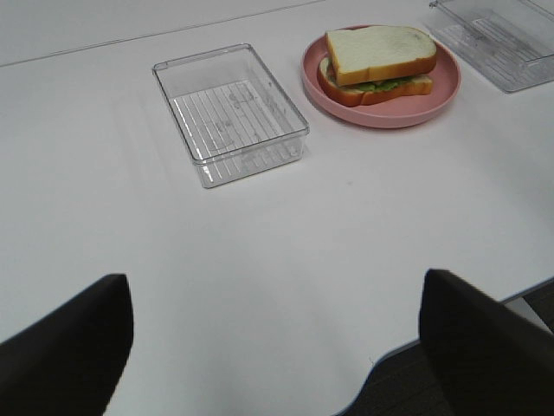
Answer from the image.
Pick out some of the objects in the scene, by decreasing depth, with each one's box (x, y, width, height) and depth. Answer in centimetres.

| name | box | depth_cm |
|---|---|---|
| pink plate | [302, 36, 159, 92] | 55.1 |
| sandwich | [317, 26, 120, 81] | 53.1 |

